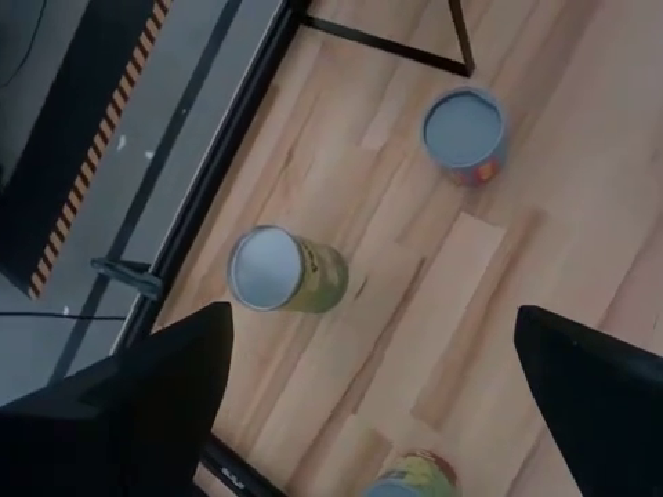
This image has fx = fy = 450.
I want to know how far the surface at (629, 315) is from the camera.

32.6cm

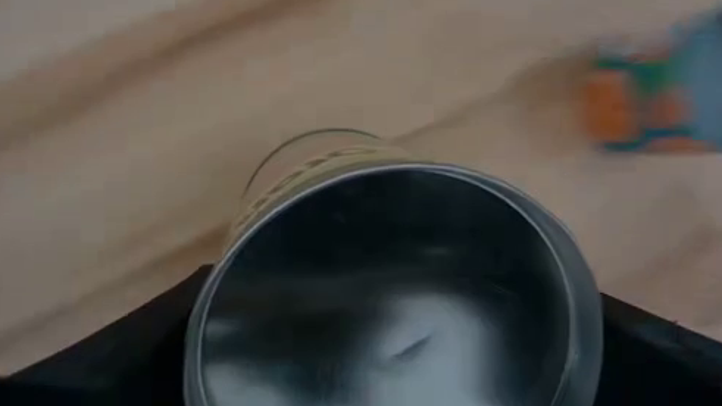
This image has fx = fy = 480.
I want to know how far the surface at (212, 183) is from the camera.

21.3cm

